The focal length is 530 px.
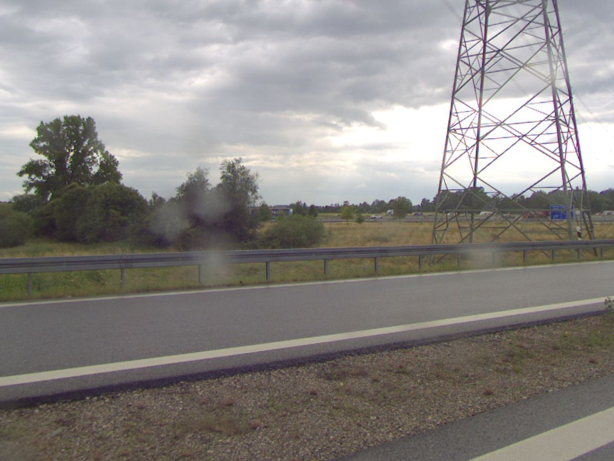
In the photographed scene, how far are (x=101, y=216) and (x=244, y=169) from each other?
780 inches

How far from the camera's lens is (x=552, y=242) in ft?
73.0

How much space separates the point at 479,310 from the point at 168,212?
56.1 metres

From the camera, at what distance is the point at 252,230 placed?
60.5m

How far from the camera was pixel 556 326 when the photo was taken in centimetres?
736

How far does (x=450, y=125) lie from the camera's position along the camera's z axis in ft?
148

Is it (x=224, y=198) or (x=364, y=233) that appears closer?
(x=224, y=198)

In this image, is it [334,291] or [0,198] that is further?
[0,198]

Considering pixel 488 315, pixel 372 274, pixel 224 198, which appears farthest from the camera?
pixel 224 198

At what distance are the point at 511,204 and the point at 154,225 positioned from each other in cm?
3780

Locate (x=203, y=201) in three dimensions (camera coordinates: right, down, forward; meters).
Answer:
(-11.54, -3.12, 57.63)

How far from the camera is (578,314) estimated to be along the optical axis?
883 centimetres

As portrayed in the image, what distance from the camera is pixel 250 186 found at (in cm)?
5852

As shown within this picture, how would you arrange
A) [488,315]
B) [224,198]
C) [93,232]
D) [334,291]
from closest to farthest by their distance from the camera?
[488,315] < [334,291] < [224,198] < [93,232]

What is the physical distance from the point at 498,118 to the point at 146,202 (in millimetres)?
49830

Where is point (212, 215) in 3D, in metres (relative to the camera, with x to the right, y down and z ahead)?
(-10.33, -1.62, 56.72)

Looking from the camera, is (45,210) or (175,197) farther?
(45,210)

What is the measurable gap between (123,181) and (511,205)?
4859cm

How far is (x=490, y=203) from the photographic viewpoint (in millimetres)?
43077

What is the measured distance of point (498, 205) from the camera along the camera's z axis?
42811mm

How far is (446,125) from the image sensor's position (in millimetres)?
45301

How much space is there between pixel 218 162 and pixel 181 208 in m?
6.78

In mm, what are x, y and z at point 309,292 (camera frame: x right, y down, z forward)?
(13, 1162, 10437)
